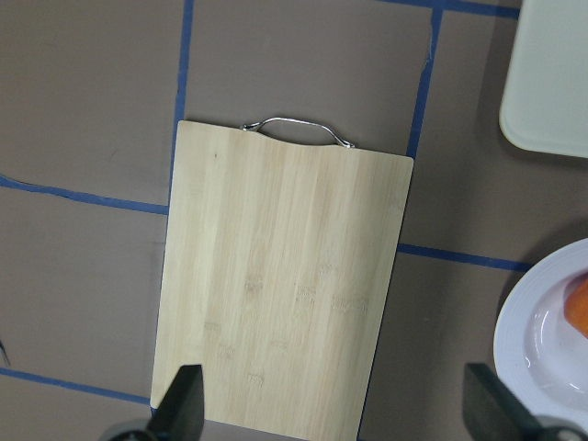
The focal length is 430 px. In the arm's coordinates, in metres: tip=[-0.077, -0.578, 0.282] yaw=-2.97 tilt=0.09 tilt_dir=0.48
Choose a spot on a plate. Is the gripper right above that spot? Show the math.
Plate: pixel (539, 353)
Going straight down, the gripper lands at: (333, 239)
Gap right in the picture ≈ 0.213 m
Gap up in the picture ≈ -0.120 m
Picture right, in the arm's axes = (cos(yaw), sin(yaw)) = (cos(-2.97), sin(-2.97)) = (-0.985, -0.171)
Picture up, in the arm's axes = (-sin(yaw), cos(yaw)) = (0.171, -0.985)
Move = gap right · picture right + gap up · picture up = 0.213 · (-0.985, -0.171) + (-0.120) · (0.171, -0.985) = (-0.230, 0.082) m
Goal = tip + move = (-0.077, -0.578) + (-0.230, 0.082) = (-0.307, -0.496) m
Distance to move = √((-0.230)² + 0.082²) = 0.244 m
Lined up (within 0.02 m)? 0.244 ≥ 0.02, so no
